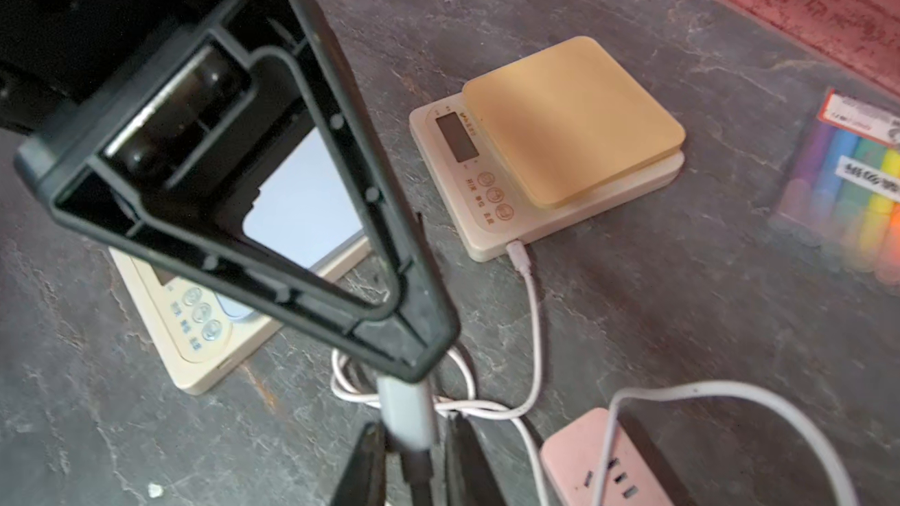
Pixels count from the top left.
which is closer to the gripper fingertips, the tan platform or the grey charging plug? The grey charging plug
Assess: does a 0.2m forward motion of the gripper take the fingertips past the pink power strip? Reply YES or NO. YES
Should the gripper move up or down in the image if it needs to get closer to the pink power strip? Down
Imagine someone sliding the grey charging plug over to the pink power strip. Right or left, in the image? Right
